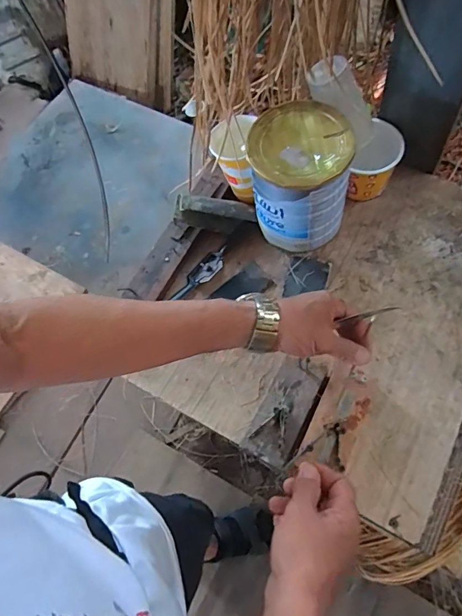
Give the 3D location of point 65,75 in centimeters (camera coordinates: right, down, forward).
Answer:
(-74.7, -105.8, 195.8)

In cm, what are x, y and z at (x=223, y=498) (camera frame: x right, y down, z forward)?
(-1.9, 54.6, 128.4)

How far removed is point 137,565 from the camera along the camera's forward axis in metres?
0.438

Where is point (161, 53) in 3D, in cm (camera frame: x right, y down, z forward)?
(-29.1, -106.5, 178.0)

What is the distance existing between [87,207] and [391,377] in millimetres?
1388

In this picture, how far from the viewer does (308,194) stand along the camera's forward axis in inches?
19.38

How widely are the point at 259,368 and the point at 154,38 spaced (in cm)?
170.4

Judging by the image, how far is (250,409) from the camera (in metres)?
0.559

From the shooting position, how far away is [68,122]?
5.911ft

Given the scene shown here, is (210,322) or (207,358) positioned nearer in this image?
(210,322)

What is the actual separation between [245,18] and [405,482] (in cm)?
55.2

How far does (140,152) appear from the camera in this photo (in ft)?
5.581

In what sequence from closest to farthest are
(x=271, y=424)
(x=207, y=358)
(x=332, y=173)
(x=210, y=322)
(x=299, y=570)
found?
(x=299, y=570) < (x=210, y=322) < (x=332, y=173) < (x=271, y=424) < (x=207, y=358)

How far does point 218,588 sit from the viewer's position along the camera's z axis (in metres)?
1.220

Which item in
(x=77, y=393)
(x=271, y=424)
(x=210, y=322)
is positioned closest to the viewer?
(x=210, y=322)

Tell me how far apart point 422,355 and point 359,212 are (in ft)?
0.739

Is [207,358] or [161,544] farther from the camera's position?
[207,358]

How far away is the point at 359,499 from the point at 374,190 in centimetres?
40.9

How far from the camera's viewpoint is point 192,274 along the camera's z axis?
0.638m

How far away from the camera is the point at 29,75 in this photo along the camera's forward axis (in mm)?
2129

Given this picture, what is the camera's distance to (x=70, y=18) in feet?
5.791

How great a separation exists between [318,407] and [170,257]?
0.971 feet
